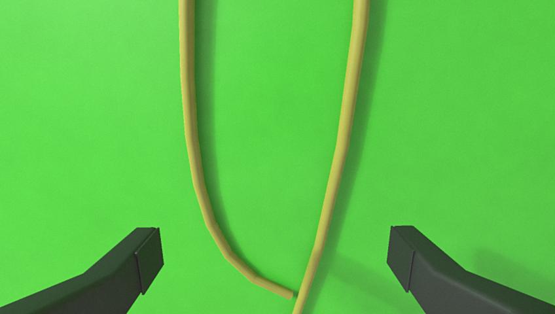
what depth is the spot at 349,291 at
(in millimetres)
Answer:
186mm from the camera.
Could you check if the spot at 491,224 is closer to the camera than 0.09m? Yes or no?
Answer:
no
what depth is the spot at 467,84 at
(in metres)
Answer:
It's roughly 0.119m from the lens.
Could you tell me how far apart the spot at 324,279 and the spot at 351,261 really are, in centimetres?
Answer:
Somewhere around 2.5cm.
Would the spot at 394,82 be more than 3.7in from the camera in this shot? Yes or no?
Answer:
yes
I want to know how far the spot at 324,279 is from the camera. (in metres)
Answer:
It's roughly 0.183m from the lens.
